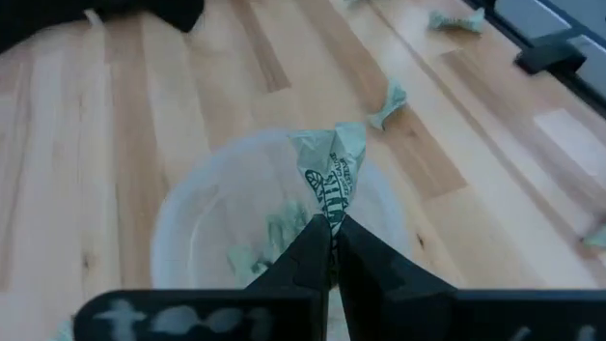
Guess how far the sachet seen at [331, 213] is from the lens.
9.9 cm
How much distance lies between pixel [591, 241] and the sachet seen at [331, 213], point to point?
21.1 cm
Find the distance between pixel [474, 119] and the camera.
26.7 cm
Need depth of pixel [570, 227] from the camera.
21.0 cm
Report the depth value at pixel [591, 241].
20.2 cm
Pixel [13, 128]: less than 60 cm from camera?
yes
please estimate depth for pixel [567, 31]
32.0 cm
